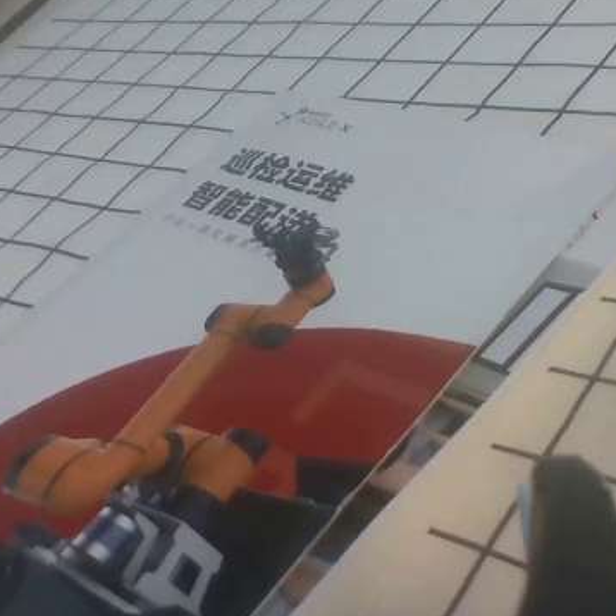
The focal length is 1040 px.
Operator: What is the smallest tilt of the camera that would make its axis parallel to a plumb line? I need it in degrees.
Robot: 54
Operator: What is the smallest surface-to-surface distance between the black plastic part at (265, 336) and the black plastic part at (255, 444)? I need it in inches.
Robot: 1.6
